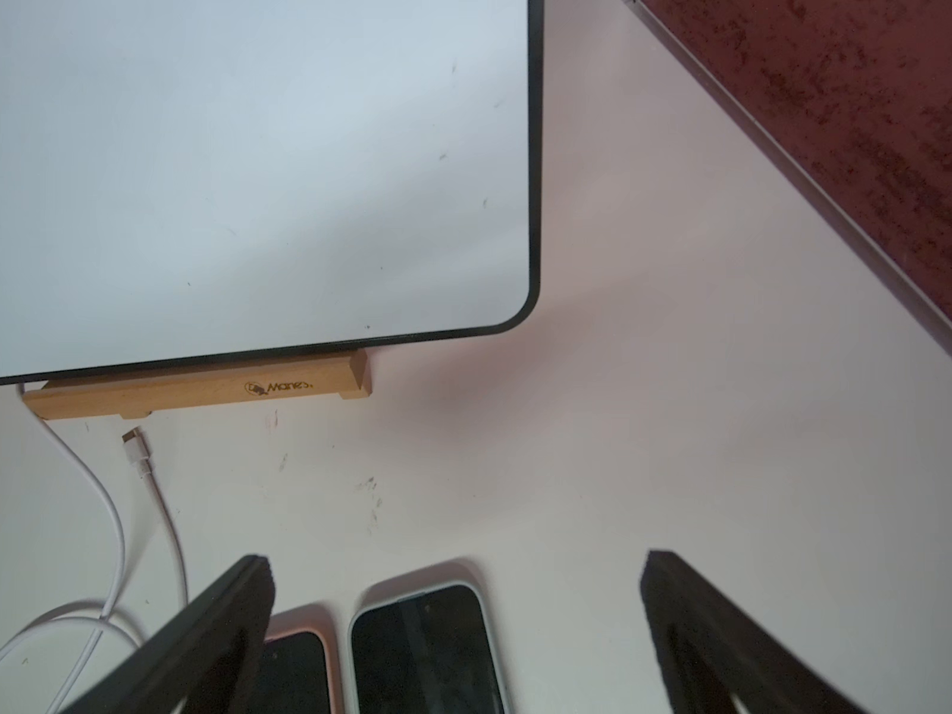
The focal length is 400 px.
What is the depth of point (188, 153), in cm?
16.2
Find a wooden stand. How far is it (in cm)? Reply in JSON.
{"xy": [131, 395], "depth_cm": 22.0}
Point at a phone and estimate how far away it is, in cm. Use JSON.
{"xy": [425, 663], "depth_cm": 20.2}
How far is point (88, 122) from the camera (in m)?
0.15
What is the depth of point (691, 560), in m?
0.21
